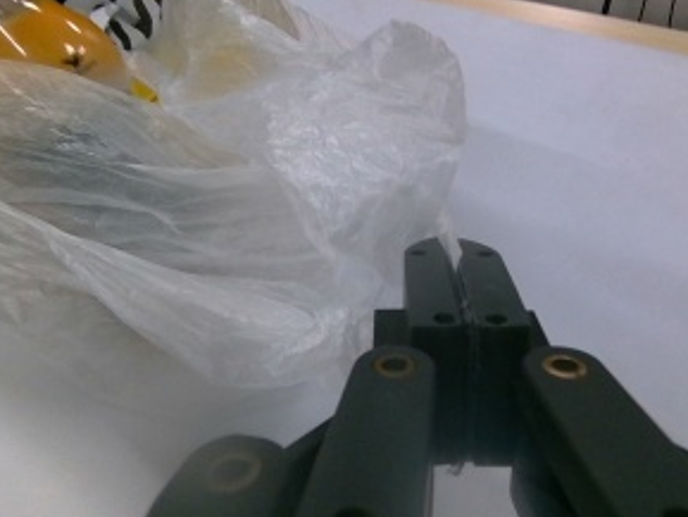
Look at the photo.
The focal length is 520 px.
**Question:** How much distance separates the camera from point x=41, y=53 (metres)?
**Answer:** approx. 0.154 m

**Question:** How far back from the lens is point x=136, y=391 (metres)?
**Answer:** approx. 0.235 m

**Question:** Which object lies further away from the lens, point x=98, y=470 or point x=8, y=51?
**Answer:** point x=98, y=470

